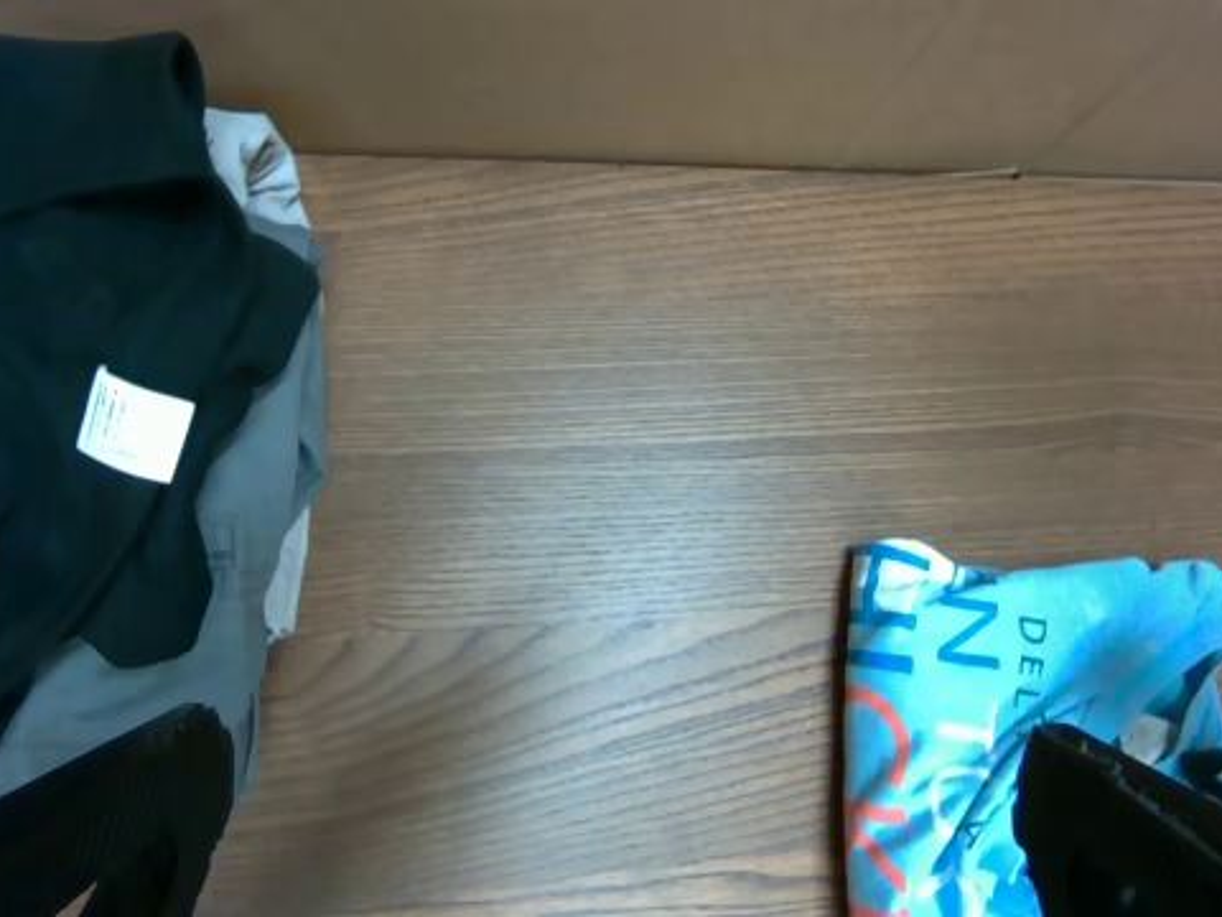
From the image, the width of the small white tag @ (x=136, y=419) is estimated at 3.0 centimeters.
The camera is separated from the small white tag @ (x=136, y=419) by 24.6 centimeters.
